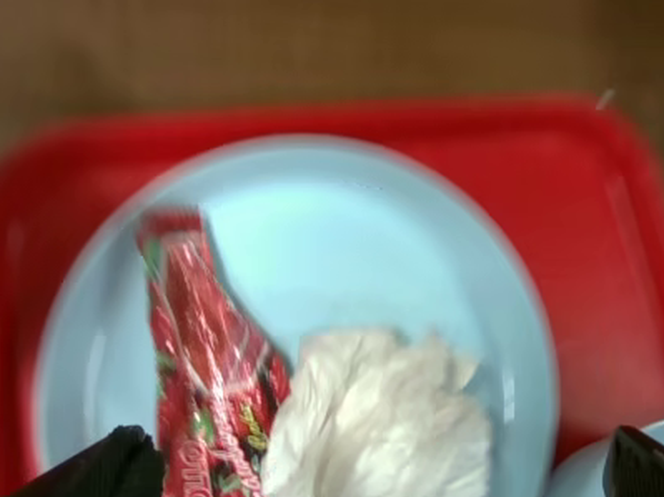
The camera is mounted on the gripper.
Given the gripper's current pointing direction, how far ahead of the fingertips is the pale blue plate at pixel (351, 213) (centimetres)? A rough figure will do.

Something like 14 centimetres.

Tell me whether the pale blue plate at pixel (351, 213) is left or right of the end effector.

For the pale blue plate at pixel (351, 213), it's left.

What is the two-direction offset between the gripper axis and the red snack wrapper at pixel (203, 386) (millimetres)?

The alignment correction needed for the red snack wrapper at pixel (203, 386) in the gripper's own frame is 65 millimetres left and 55 millimetres down.

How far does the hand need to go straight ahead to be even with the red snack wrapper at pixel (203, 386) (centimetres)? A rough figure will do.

Close to 9 centimetres.

